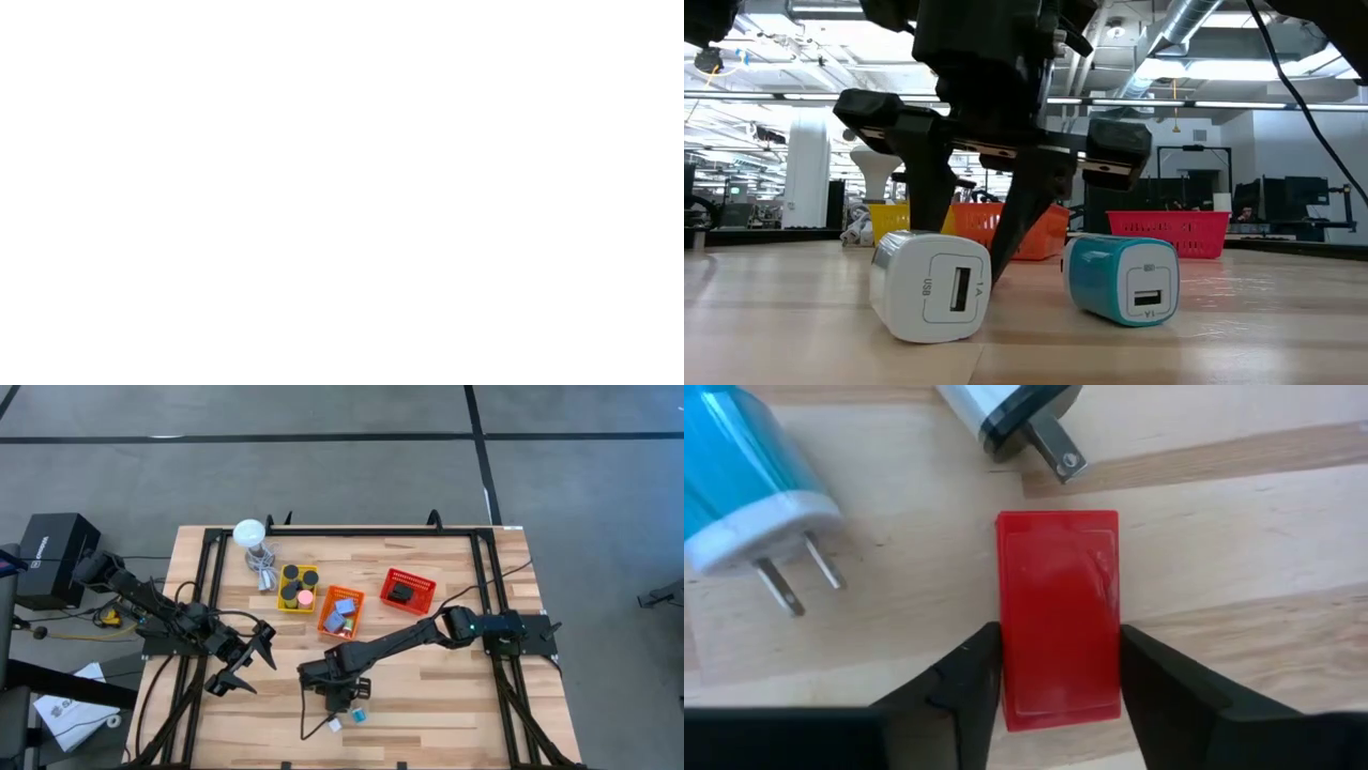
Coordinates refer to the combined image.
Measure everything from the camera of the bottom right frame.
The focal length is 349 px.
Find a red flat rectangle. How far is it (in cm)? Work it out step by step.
Location: (1058, 600)
Opposite edges: (1056, 510), (1062, 725)
Apparent span = √((1062 - 1056)² + (725 - 510)²) = 215 px
Actual span ≈ 6.0 cm
Depth = focal length × actual span / apparent span = 349 × 6.0 / 215 = 9.7 cm
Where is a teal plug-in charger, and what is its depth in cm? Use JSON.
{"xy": [742, 482], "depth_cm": 6.9}
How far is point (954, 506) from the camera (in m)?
0.104
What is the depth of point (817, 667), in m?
0.101
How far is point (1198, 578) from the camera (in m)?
0.117
